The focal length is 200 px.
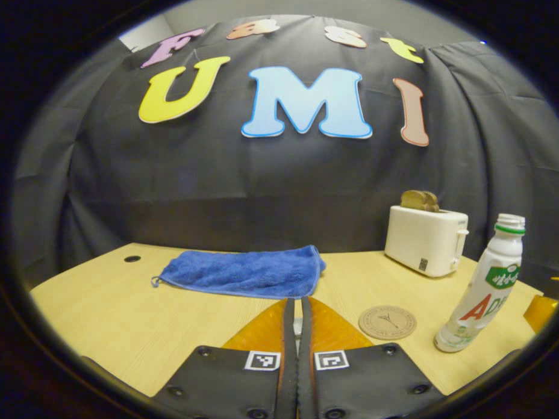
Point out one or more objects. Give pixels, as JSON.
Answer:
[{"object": "desk", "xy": [107, 307]}]

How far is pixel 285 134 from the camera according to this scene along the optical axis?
538 mm

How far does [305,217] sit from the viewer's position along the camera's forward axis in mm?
575

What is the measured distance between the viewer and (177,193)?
57.6 centimetres

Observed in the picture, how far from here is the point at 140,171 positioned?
0.564 metres

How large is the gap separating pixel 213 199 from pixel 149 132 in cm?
39.9

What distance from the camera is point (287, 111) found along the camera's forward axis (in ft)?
1.723

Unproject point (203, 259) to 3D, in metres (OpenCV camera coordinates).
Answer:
(-0.201, 0.145, 0.471)

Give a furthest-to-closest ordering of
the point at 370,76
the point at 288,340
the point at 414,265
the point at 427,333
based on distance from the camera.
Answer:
the point at 370,76 > the point at 414,265 > the point at 427,333 > the point at 288,340

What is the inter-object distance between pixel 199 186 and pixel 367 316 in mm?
577

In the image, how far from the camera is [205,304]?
31.0 cm

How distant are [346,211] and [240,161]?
36.2 cm

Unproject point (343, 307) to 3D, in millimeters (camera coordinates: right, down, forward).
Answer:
(110, 199, 294)

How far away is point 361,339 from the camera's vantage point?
2.97 inches

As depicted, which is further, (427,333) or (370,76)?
(370,76)

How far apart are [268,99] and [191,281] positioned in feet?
1.999

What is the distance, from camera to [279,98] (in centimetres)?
52.2

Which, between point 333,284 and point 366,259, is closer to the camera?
point 333,284
